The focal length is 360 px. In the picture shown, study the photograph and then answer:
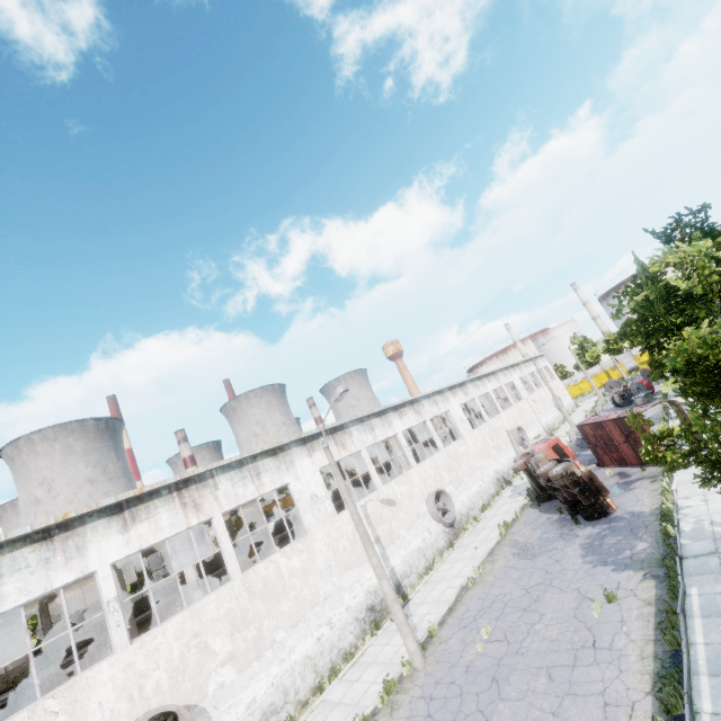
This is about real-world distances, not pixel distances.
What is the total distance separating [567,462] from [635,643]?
389 inches

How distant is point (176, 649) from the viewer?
40.7ft

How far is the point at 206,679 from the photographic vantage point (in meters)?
12.5

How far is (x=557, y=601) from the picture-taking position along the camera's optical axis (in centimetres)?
1302

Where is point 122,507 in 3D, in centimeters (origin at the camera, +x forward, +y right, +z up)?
(1333, -881, -544)

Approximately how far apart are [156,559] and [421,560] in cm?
8279

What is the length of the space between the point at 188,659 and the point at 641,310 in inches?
683

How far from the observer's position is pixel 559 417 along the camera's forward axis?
5019 centimetres

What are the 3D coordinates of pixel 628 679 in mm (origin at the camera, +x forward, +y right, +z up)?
(8805, 6535, -7800)

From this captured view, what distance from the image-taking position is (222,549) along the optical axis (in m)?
15.0

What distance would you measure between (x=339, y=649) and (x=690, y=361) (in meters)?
17.1

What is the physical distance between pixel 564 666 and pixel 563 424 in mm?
43191

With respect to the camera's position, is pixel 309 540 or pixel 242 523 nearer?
pixel 309 540

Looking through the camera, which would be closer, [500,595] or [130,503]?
[130,503]

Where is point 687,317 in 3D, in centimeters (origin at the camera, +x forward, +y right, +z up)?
(857, 778, 103)

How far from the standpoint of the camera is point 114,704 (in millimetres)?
10875

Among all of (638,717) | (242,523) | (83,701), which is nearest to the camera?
(638,717)

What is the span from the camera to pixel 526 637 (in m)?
12.0

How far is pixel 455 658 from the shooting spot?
1260 cm

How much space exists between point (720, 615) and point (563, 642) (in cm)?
404

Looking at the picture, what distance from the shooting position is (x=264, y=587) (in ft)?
49.7

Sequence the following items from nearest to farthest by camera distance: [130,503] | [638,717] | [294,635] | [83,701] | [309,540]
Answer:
[638,717] → [83,701] → [130,503] → [294,635] → [309,540]
